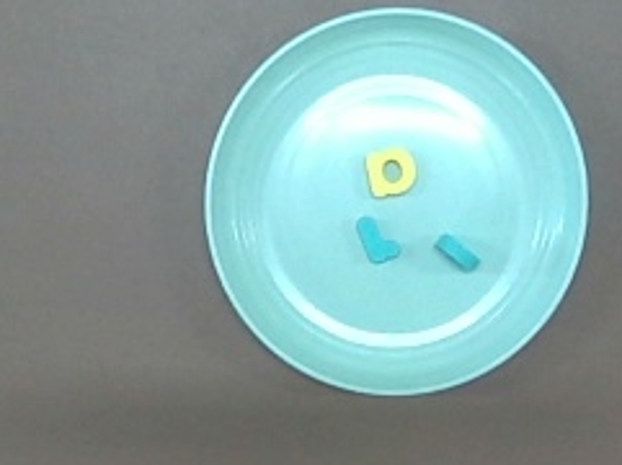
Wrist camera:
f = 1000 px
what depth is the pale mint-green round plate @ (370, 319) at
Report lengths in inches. 21.5 in
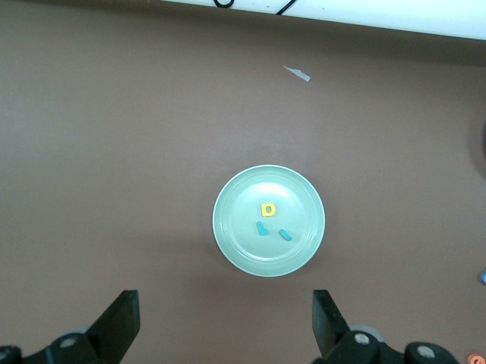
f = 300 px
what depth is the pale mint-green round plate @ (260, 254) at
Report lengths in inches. 21.1 in
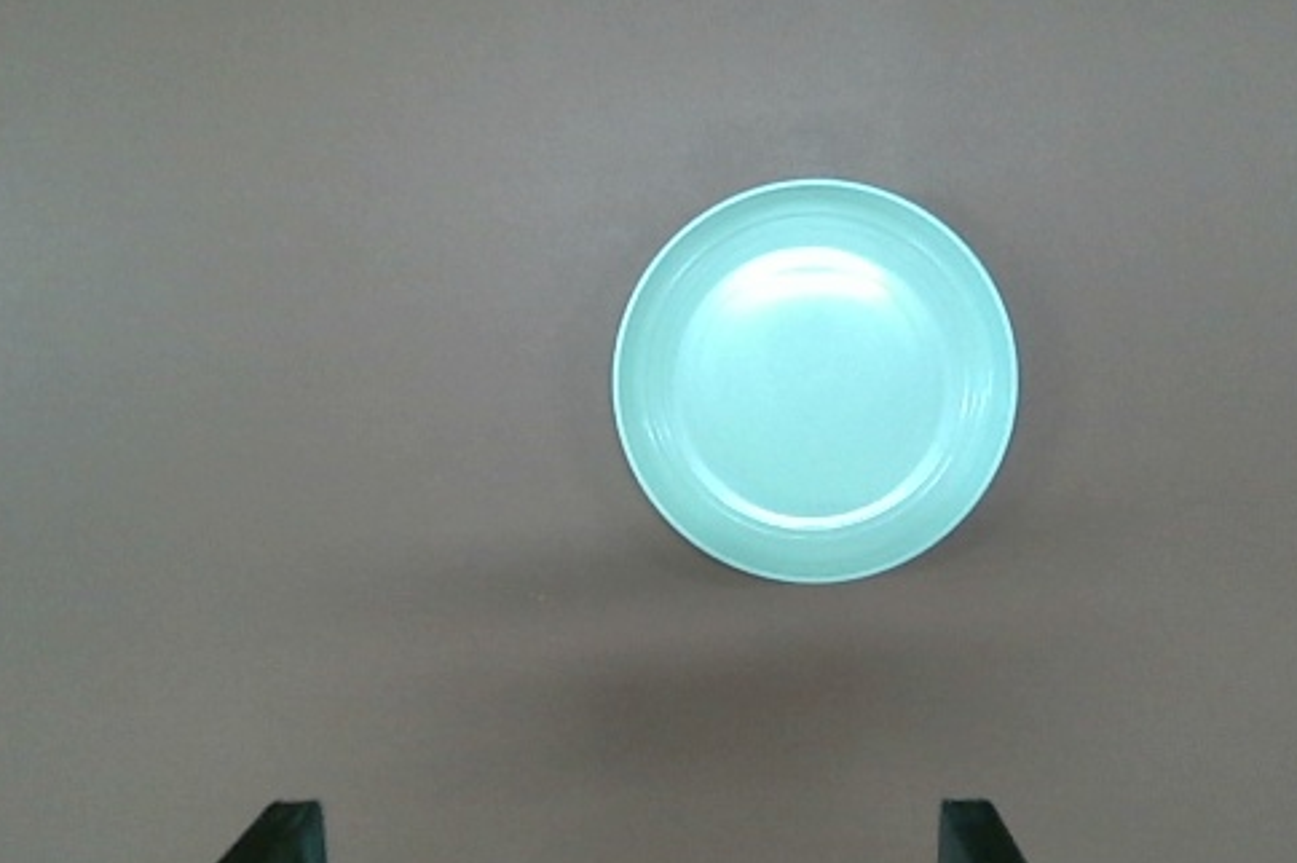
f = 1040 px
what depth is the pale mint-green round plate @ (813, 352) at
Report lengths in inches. 20.7 in
